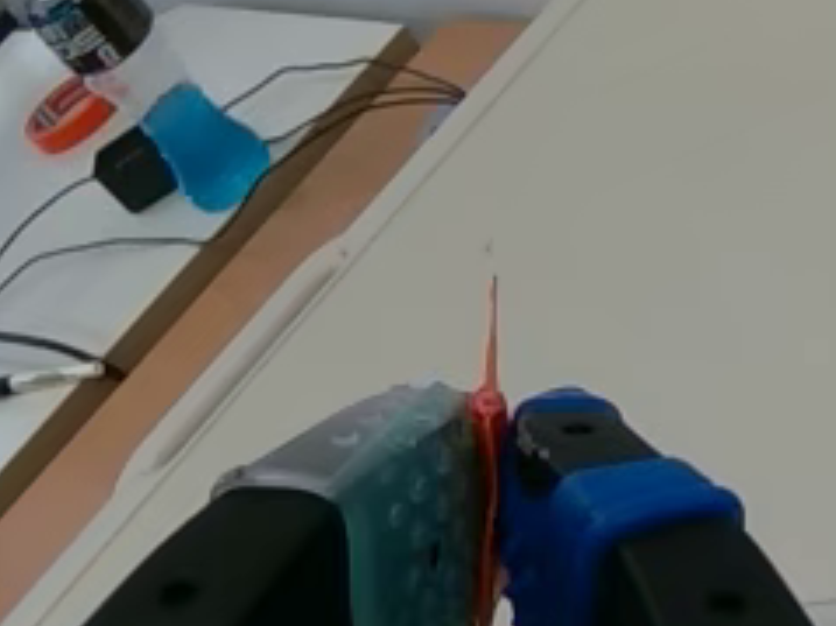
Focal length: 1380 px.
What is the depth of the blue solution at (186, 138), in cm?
93.1
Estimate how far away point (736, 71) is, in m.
0.458
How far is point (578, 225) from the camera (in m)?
0.445
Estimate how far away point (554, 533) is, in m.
0.110
